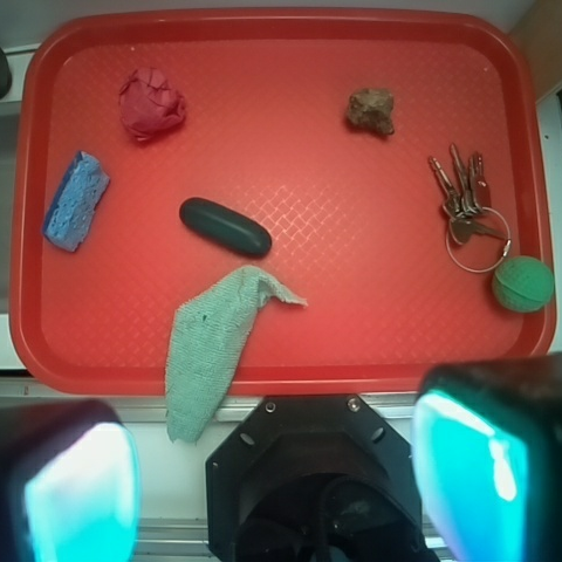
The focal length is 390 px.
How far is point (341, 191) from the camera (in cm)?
29.8
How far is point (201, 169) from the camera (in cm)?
29.8
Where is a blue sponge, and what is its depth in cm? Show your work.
Location: (76, 199)
Endpoints: (56, 246), (95, 159)
Size in pixels = sqrt((95 - 56)^2 + (246 - 159)^2) = 95 px
Physical size: about 6.9 cm
Depth = focal length * physical size / size in pixels = 390 * 6.9 / 95 = 28.3 cm
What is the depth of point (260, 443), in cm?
26.3
